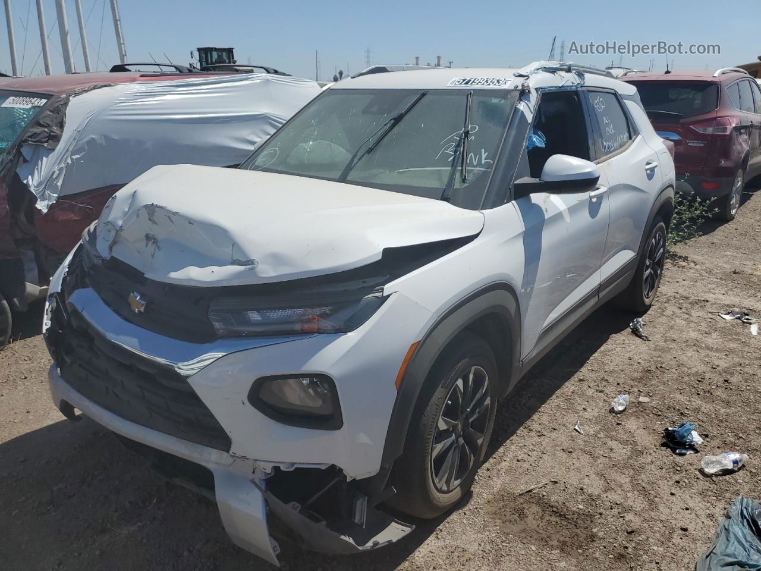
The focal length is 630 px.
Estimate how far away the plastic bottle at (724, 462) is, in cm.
324.8
